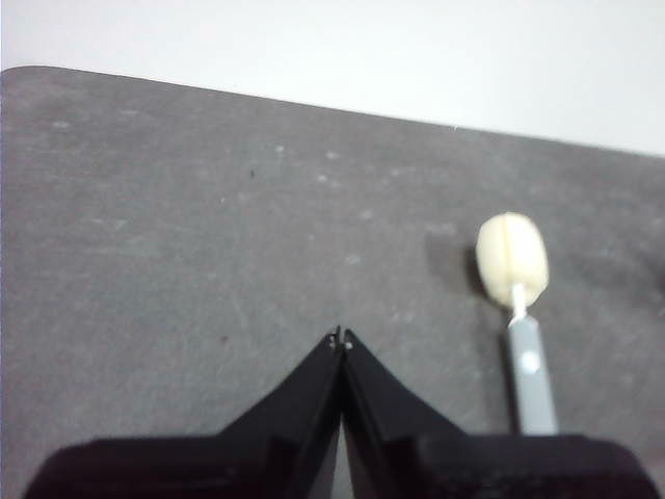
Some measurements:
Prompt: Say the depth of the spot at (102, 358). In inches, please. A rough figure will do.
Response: About 11in.

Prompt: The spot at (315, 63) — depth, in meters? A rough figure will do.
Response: That's 0.70m.

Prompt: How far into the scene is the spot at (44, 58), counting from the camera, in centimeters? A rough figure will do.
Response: I'd say 66cm.

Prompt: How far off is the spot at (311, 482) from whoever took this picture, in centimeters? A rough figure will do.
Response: The spot at (311, 482) sits about 9cm away.

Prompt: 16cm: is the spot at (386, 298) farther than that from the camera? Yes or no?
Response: yes

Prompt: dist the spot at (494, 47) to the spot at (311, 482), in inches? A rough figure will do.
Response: Approximately 30in.

